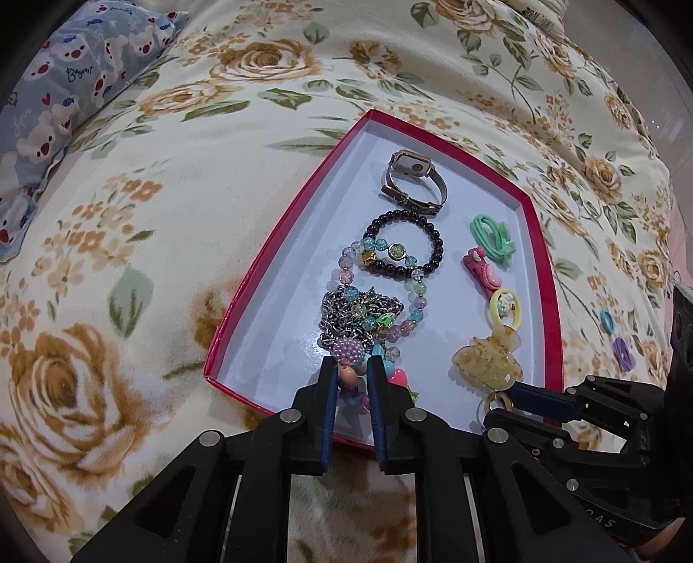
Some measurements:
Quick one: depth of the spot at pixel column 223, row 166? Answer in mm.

200 mm

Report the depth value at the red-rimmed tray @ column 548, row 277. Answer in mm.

192 mm

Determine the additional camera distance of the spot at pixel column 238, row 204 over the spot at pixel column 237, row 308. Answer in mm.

67 mm

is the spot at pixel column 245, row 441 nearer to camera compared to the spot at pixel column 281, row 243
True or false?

true

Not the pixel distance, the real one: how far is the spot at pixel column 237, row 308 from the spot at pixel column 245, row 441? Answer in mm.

62 mm

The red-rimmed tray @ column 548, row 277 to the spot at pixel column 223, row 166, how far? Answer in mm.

310 mm

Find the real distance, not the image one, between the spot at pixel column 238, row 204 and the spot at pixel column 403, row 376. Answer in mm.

167 mm

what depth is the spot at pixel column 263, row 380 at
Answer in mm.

122 mm

